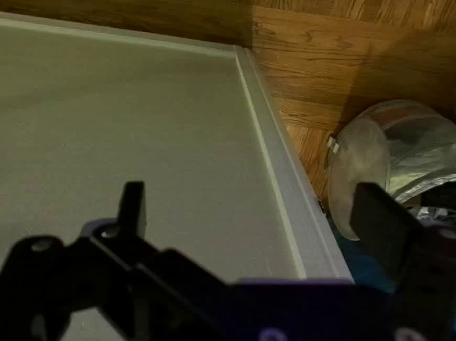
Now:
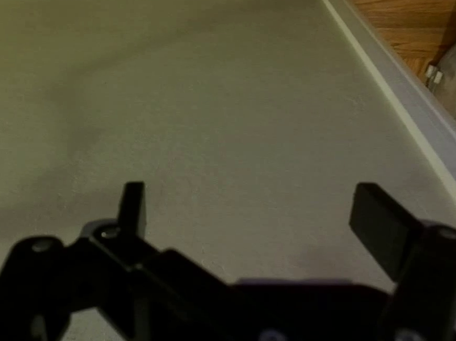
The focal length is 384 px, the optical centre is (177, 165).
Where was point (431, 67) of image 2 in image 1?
[331, 139]
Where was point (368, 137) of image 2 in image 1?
[241, 201]
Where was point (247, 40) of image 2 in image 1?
[163, 98]
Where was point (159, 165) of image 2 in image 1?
[49, 208]
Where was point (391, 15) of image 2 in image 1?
[300, 90]
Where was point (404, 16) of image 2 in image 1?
[311, 92]
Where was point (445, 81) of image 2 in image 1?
[341, 152]
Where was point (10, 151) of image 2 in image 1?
out of view
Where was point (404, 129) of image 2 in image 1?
[273, 196]
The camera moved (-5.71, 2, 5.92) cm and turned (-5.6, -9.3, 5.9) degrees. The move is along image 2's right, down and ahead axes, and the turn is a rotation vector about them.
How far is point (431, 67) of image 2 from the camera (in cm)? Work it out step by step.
In image 1: (331, 139)
Lens distortion: small
Without the rotation = (331, 139) rotated by (5.6, 9.3, -5.9) degrees = (406, 76)
Shift in x = 406 - 431 = -25 px
Pixels from centre = 406 - 177 = 229 px
Depth = (focal length × move right - pixels from centre × move ahead) / shift = (384 × (-5.71) - 229 × 5.92) / (-25) = (-2192.64 - 1355.68) / (-25) = -3548.32 / (-25) = 141.9 cm
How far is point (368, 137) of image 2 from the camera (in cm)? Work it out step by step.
In image 1: (241, 201)
Lens distortion: small
Without the rotation = (241, 201) rotated by (5.6, 9.3, -5.9) degrees = (309, 154)
Shift in x = 309 - 368 = -59 px
Pixels from centre = 309 - 177 = 132 px
Depth = (focal length × move right - pixels from centre × move ahead) / shift = (384 × (-5.71) - 132 × 5.92) / (-59) = (-2192.64 - 781.44) / (-59) = -2974.08 / (-59) = 50.4 cm
